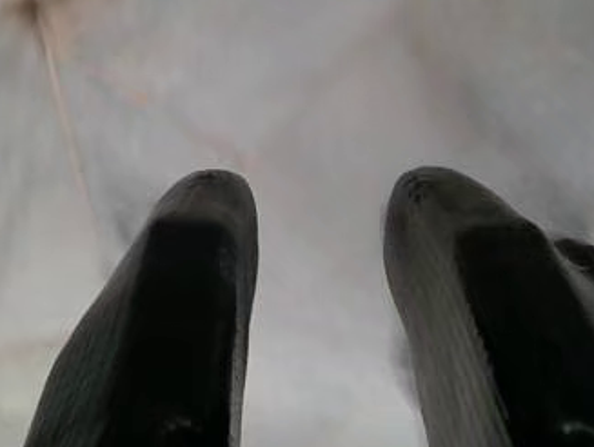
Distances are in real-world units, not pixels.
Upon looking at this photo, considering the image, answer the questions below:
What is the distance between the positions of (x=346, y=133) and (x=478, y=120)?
0.373 ft

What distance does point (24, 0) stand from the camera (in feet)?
2.26

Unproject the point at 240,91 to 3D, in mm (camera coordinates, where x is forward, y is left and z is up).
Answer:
(657, 51, 119)

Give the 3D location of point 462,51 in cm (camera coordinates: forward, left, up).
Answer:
(62.8, -14.2, 14.8)

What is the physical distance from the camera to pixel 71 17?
677mm

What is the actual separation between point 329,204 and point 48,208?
26.9 cm

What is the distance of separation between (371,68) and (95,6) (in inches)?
10.45

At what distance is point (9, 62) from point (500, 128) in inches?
18.23

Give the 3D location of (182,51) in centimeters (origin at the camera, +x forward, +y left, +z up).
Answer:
(66.0, 10.5, 15.7)

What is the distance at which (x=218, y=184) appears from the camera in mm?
90

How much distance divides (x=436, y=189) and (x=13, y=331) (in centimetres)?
70.4

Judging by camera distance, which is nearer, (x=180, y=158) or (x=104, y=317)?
(x=104, y=317)

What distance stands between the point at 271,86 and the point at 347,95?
69mm

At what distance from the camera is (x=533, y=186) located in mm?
631

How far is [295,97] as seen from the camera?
65.1cm

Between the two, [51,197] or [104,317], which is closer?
[104,317]

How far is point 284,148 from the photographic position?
25.86 inches

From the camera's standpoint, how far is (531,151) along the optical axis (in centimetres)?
62.8

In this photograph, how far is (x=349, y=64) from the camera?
0.64 meters

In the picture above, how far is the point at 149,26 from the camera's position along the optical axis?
66.2 cm
